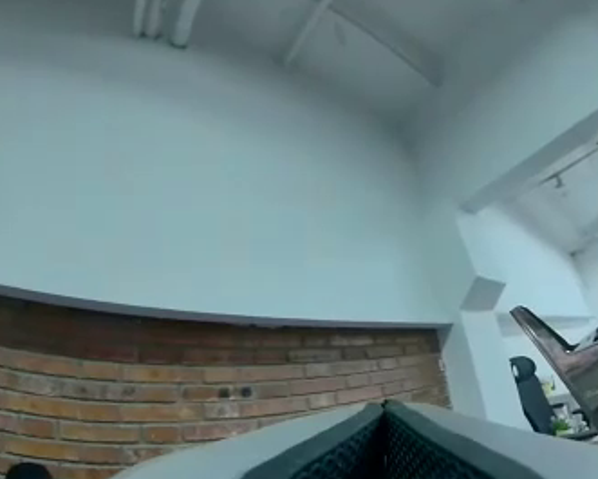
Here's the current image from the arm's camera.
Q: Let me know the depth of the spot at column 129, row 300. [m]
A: 0.738 metres.
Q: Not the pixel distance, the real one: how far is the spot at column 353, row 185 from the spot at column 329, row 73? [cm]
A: 99.1 centimetres.
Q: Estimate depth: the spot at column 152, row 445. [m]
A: 0.658 metres.
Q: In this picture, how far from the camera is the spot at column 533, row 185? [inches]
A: 105.8 inches.
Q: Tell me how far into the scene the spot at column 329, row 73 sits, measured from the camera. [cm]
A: 184.3 centimetres.
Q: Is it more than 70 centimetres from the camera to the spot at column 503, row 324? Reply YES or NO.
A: YES.
